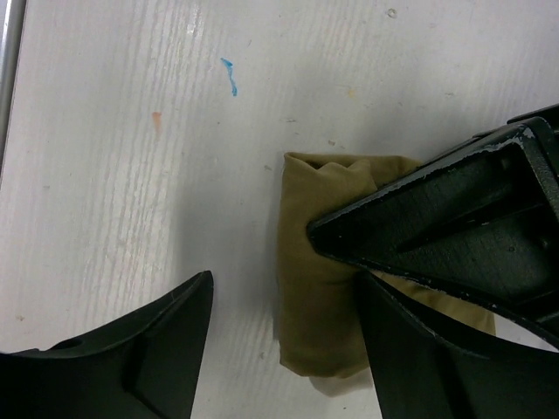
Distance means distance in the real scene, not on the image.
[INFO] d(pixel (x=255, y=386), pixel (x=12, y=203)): 13.6 centimetres
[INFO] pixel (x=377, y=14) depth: 15.5 centimetres
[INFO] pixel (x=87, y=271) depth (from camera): 14.9 centimetres
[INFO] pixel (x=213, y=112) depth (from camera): 14.9 centimetres
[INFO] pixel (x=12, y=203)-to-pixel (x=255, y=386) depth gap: 2.9 centimetres
